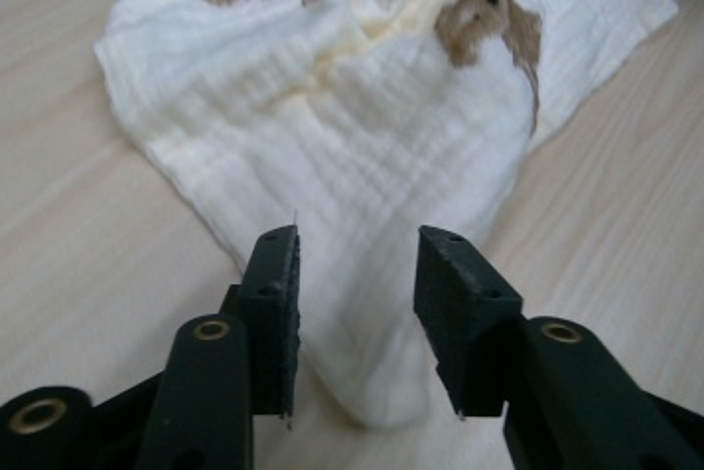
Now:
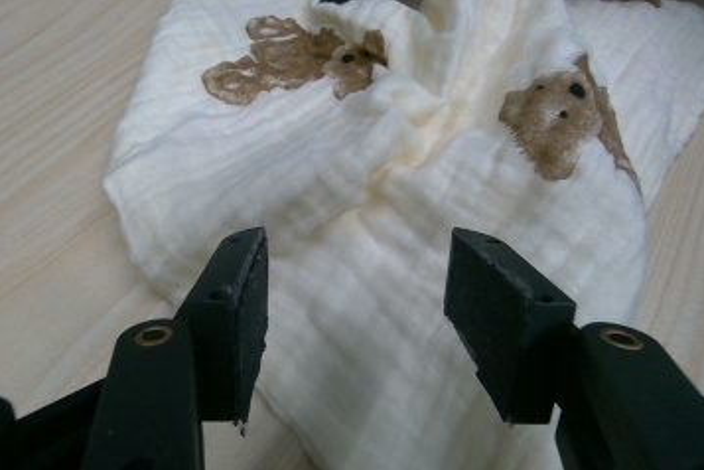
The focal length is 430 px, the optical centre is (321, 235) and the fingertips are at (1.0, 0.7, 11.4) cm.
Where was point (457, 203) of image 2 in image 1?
[384, 86]
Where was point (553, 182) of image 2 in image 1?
[459, 69]
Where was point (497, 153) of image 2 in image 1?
[421, 45]
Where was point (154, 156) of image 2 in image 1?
[139, 31]
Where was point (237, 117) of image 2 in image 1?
[215, 11]
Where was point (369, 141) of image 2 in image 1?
[318, 28]
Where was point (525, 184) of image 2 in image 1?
[439, 71]
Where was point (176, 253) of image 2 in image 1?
[149, 106]
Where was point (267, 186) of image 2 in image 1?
[228, 57]
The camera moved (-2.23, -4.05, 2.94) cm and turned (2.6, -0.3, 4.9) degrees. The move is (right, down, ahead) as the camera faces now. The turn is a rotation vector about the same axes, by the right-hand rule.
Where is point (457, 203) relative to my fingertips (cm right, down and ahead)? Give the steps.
In image 1: (384, 86)
Lens distortion: small
With the camera's turn undone = (384, 86) rotated by (-2.6, 0.3, -4.9) degrees = (373, 103)
Shift in y = 103 - 203 = -100 px
Pixels from centre = 103 - 235 = -132 px
Depth = (focal length * move down - pixels from centre * move ahead) / shift = (430 * (-4.05) - (-132) * 2.94) / (-100) = (-1741.5 - (-388.08)) / (-100) = -1353.42 / (-100) = 13.5 cm
Right of the camera = (x - centre x) * depth / focal length = (457 - 321) * 13.5 / 430 = 4.3 cm
Down from the camera = (y - centre y) * depth / focal length = (203 - 235) * 13.5 / 430 = -1.0 cm
Offset = (right, down, depth) - fingertips = (4.3, -1.0, 13.5) - (1.0, 0.7, 11.4) = (3.3, -1.7, 2.1) cm
Would the fingertips close on that exact spot? no
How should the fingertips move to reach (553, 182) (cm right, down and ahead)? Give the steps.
In image 1: (459, 69)
Lens distortion: small
With the camera's turn undone = (459, 69) rotated by (-2.6, 0.3, -4.9) degrees = (445, 80)
Shift in x = 445 - 553 = -108 px
Pixels from centre = 445 - 321 = 124 px
Depth = (focal length * move right - pixels from centre * move ahead) / shift = (430 * (-2.23) - 124 * 2.94) / (-108) = (-958.9 - 364.56) / (-108) = -1323.46 / (-108) = 12.3 cm
Right of the camera = (x - centre x) * depth / focal length = (553 - 321) * 12.3 / 430 = 6.6 cm
Down from the camera = (y - centre y) * depth / focal length = (182 - 235) * 12.3 / 430 = -1.5 cm
Offset = (right, down, depth) - fingertips = (6.6, -1.5, 12.3) - (1.0, 0.7, 11.4) = (5.6, -2.2, 0.9) cm
Would the fingertips close on that exact spot? no
